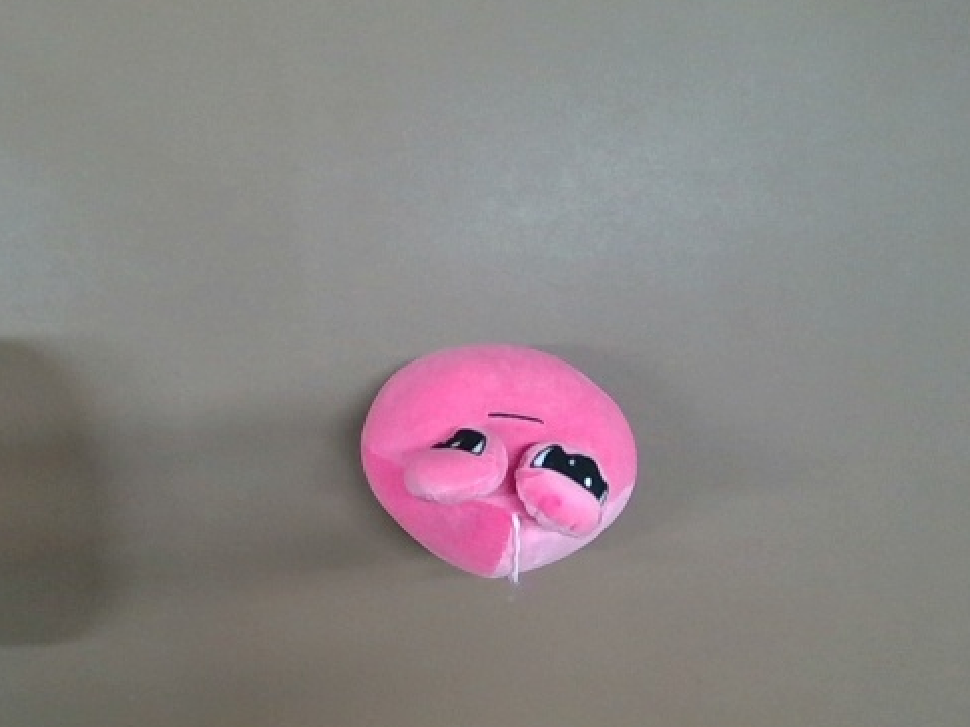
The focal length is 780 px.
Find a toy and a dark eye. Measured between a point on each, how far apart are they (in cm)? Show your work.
Toy: at (499, 452), depth ~ 44.5 cm
Dark eye: at (579, 466), depth ~ 44.9 cm
Offset in the image plane ~ 4.7 cm
Depth offset = 44.9 - 44.5 = 0.4 cm
Straight-line distance = sqrt(offset in the image plane**2 + depth offset**2) = sqrt(4.7**2 + 0.4**2) = 4.7 cm
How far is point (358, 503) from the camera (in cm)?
62.0
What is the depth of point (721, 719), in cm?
65.2
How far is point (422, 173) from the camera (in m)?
0.561
